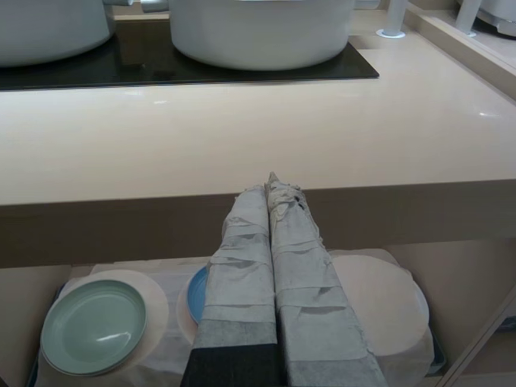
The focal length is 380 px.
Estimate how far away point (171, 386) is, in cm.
68.0
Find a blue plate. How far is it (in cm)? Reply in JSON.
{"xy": [195, 293], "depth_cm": 75.5}
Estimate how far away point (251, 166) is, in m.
0.406
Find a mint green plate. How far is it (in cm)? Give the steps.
Pixel: (95, 323)
Edge pixels: (43, 328), (144, 328)
Size in the image = 144 - 43 = 101 px
True size ≈ 18.7 cm
Distance from the camera = focal length · true size / size in the image = 380 · 18.7 / 101 = 70.4 cm
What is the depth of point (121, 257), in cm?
42.3
